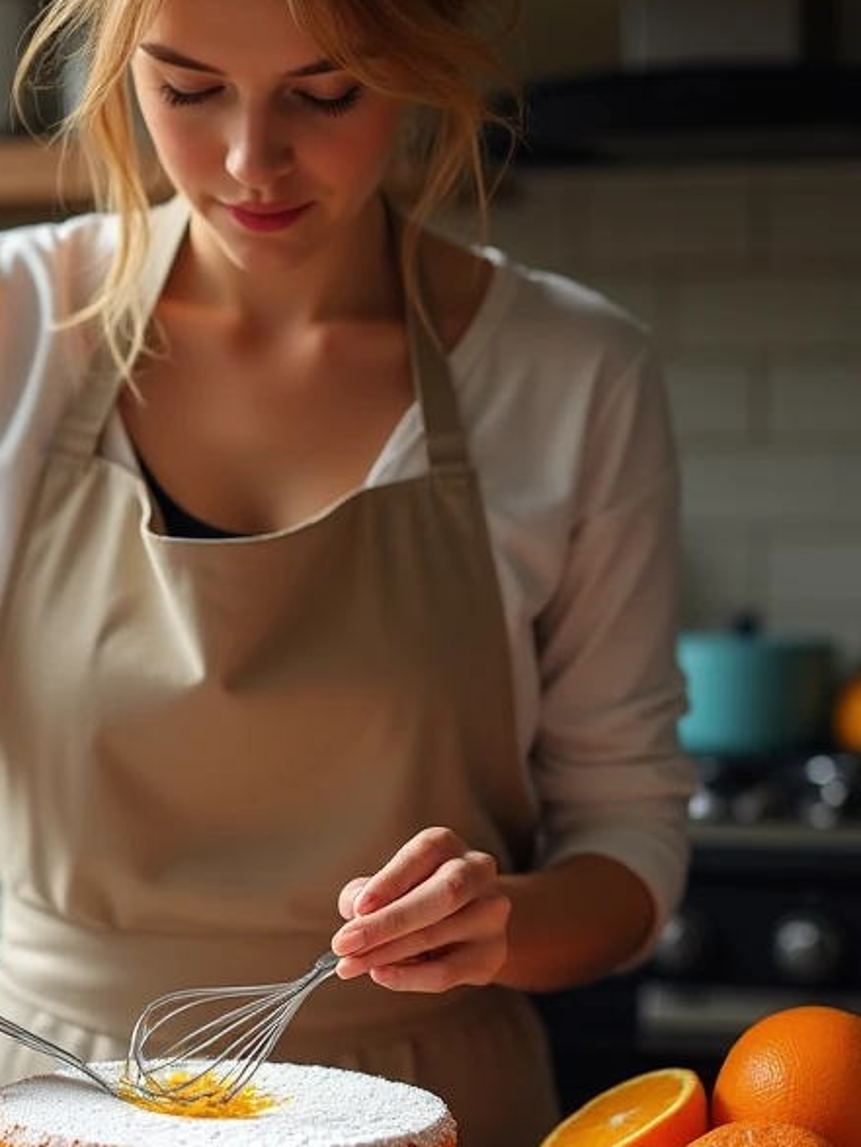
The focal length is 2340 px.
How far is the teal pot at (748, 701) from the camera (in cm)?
288.5
